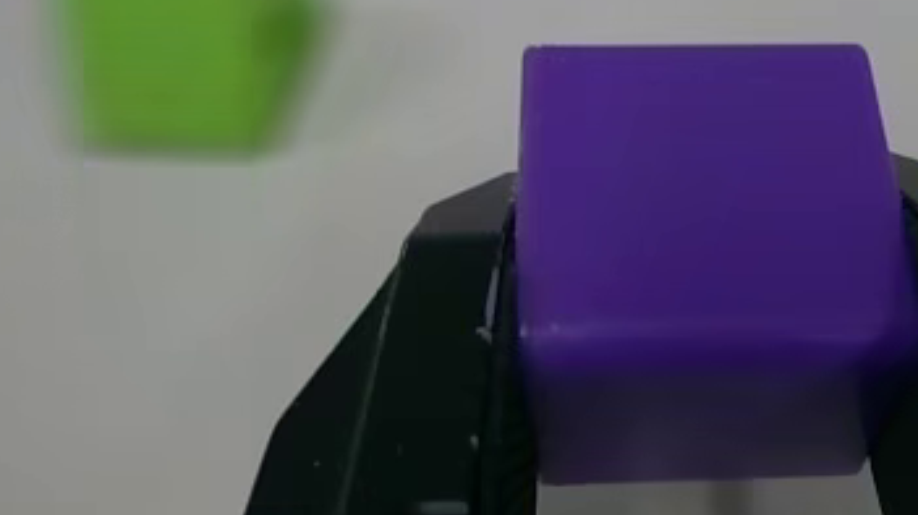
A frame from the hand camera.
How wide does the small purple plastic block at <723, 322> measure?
About 28 mm

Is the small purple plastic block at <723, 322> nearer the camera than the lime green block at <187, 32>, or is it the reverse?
The small purple plastic block

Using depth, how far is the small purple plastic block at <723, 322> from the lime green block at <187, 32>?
About 98 mm

